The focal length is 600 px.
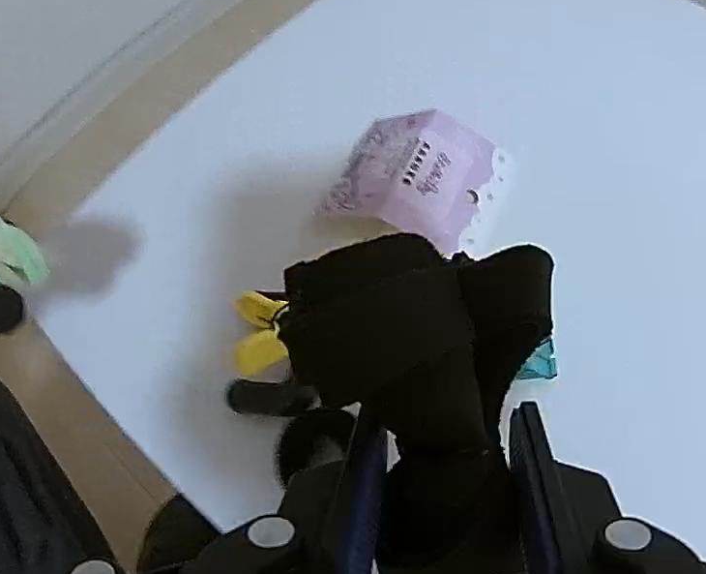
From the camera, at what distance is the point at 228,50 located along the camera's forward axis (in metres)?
1.142

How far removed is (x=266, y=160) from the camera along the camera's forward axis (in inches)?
11.48

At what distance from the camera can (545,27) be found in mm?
308

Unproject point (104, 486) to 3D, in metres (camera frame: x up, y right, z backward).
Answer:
(-0.276, -0.356, -0.756)

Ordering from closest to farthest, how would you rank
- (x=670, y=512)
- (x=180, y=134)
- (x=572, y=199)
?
1. (x=670, y=512)
2. (x=572, y=199)
3. (x=180, y=134)

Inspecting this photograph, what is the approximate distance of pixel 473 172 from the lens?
253 mm

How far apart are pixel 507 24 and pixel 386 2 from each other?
0.257 feet

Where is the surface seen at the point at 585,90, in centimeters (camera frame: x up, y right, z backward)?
(10.3, 11.8, -28.0)

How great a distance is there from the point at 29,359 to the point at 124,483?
0.296 meters

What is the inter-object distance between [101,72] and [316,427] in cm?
111.7

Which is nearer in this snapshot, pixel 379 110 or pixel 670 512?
pixel 670 512

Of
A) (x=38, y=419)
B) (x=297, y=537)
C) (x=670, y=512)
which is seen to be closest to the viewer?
(x=297, y=537)

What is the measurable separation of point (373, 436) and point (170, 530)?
616 mm

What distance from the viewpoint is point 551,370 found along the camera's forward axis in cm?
21.0

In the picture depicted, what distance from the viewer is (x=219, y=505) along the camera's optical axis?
0.703ft

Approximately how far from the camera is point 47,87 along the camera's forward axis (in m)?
1.021

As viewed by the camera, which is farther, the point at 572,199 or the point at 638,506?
the point at 572,199

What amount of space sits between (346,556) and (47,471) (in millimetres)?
351

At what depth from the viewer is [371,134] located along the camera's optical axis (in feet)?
0.912

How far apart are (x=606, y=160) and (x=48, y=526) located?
389 mm

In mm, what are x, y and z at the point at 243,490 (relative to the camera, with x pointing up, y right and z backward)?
(-77, -43, -216)

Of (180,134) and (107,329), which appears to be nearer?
(107,329)

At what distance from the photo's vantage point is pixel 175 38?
116.6cm
